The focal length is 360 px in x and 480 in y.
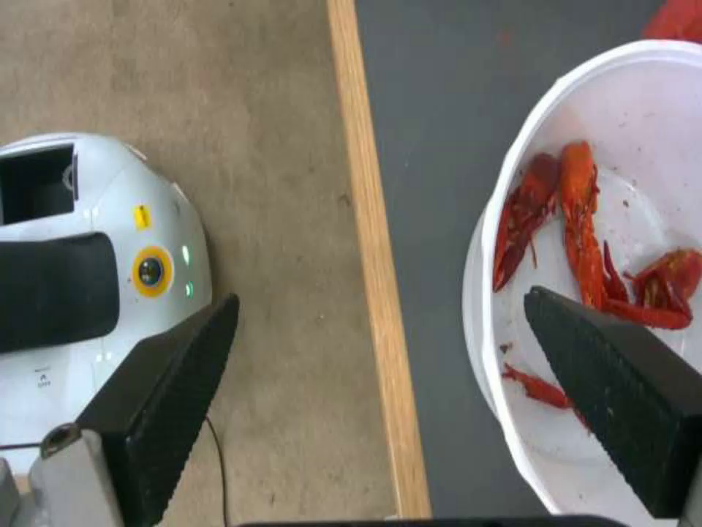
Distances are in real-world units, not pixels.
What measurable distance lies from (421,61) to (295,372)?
2.737 ft

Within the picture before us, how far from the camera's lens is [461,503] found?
27.9 cm

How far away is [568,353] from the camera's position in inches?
4.03

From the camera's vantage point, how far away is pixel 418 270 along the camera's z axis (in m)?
0.287

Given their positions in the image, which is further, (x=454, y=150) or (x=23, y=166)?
(x=23, y=166)

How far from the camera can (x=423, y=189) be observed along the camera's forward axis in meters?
0.292

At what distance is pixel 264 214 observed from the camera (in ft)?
3.401

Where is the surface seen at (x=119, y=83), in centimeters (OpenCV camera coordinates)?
(-69.0, -40.4, 104.2)

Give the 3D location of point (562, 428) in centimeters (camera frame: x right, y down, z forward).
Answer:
(16.5, 9.6, 27.8)

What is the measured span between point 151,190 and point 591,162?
841 mm

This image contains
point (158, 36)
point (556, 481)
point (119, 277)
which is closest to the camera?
point (556, 481)

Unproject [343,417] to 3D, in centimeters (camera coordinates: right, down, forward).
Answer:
(-2.6, 32.7, 101.5)

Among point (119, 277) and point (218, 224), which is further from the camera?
point (218, 224)

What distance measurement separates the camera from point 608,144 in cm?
27.8

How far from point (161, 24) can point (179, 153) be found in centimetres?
30.2

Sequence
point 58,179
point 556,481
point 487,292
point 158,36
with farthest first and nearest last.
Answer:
point 158,36 → point 58,179 → point 556,481 → point 487,292

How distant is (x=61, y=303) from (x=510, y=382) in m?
0.835

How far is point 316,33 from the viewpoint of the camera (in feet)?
3.497

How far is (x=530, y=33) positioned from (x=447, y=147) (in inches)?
4.30

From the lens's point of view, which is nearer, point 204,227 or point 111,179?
point 111,179

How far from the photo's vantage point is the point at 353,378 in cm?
102.1

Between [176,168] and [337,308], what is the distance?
56.2cm

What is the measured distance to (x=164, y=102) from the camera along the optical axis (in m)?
1.043
